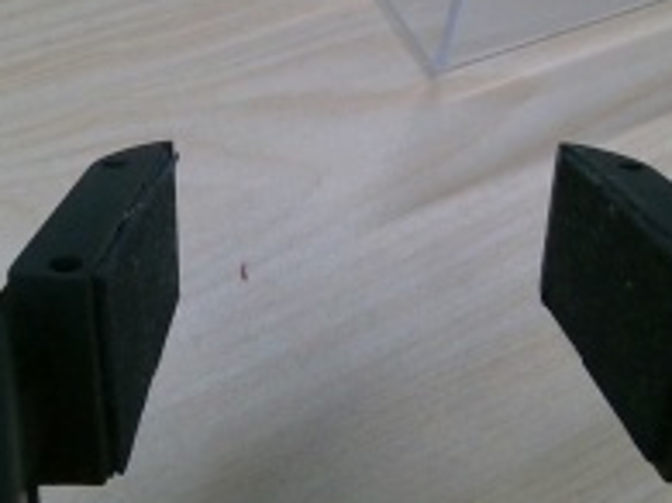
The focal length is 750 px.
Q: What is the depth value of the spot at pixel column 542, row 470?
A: Close to 13.7 centimetres.
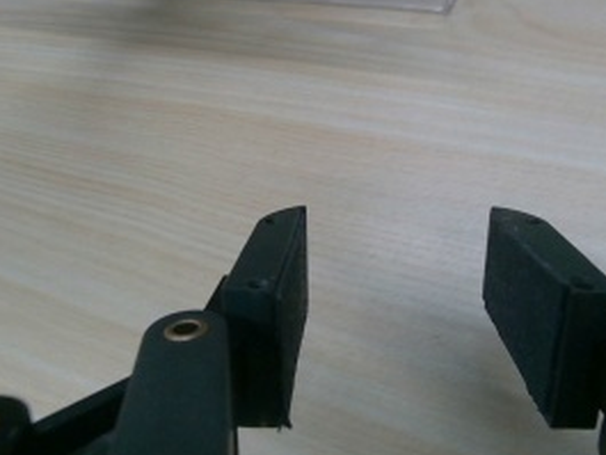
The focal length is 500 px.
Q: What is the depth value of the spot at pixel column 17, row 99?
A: Close to 22.4 centimetres.
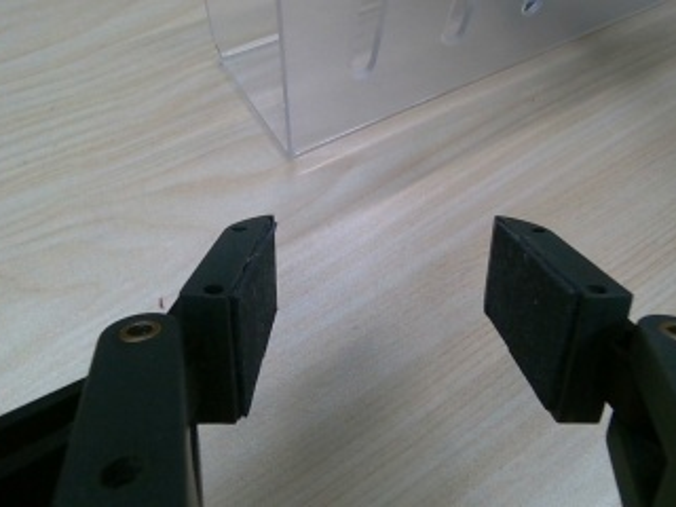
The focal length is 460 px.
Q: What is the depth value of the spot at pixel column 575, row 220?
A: Close to 16.3 centimetres.
